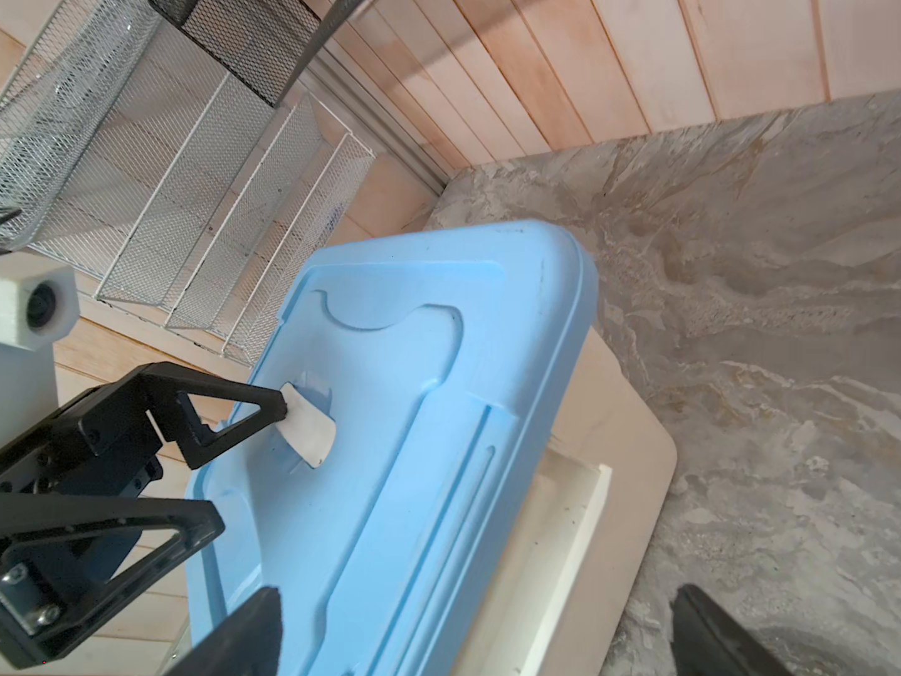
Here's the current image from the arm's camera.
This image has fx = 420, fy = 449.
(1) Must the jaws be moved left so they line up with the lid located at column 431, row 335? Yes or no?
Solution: yes
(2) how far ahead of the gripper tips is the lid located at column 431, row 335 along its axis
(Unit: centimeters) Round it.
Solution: 11 cm
